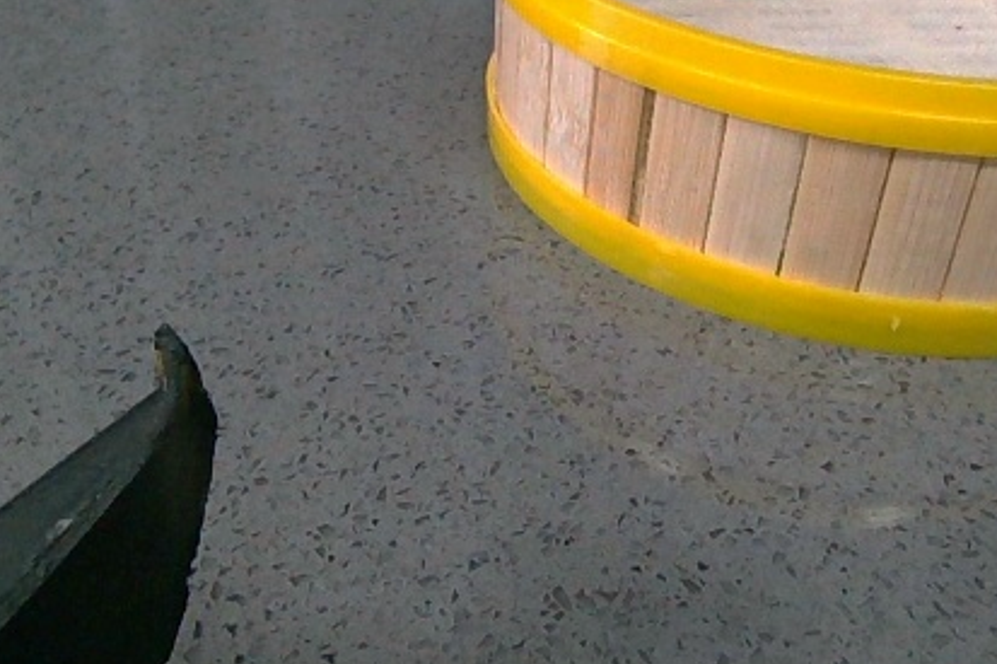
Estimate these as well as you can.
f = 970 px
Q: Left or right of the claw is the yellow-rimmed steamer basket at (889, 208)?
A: For the yellow-rimmed steamer basket at (889, 208), it's right.
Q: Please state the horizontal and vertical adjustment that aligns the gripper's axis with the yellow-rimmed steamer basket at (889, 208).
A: The alignment correction needed for the yellow-rimmed steamer basket at (889, 208) in the gripper's own frame is 7.0 cm right and 3.4 cm down.
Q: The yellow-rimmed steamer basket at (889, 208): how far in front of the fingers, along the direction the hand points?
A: The yellow-rimmed steamer basket at (889, 208) is 10.0 cm ahead.
